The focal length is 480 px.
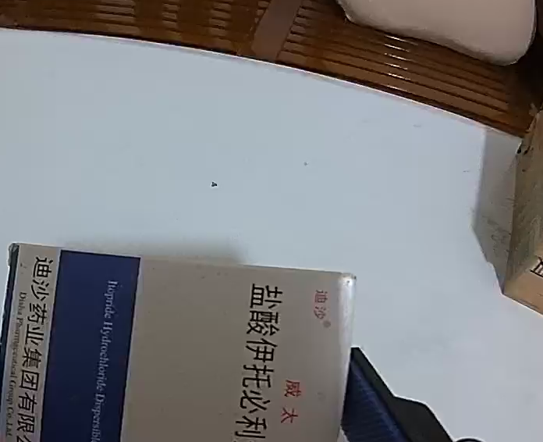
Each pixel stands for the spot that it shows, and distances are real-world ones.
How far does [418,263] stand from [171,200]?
0.136m

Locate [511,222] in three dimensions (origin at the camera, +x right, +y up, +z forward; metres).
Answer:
(0.151, 0.000, 0.272)

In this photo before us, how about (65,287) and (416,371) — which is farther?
(416,371)

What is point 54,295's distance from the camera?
102mm

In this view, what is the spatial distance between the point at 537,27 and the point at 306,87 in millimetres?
748

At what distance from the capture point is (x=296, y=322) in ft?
0.344

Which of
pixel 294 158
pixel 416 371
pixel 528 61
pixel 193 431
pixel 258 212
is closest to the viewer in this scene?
pixel 193 431

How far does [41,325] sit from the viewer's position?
0.327 feet

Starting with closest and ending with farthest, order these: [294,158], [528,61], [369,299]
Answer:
1. [369,299]
2. [294,158]
3. [528,61]

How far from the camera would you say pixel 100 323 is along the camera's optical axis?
0.101 metres

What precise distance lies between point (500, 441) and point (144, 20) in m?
0.826

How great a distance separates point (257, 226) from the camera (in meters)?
0.247

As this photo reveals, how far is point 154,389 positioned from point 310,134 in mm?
224

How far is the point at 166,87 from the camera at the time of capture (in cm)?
31.5

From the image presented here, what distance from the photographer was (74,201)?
0.243 meters

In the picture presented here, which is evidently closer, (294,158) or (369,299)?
(369,299)

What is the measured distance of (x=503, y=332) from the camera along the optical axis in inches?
8.84

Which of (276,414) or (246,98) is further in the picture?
(246,98)

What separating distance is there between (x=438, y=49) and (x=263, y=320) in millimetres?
892

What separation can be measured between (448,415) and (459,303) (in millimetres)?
60

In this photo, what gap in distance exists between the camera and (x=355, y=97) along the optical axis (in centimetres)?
32.9

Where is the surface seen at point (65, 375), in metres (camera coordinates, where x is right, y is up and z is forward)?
(-0.046, -0.035, 0.097)

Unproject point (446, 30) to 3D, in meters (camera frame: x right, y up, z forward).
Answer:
(0.345, 0.352, 0.817)
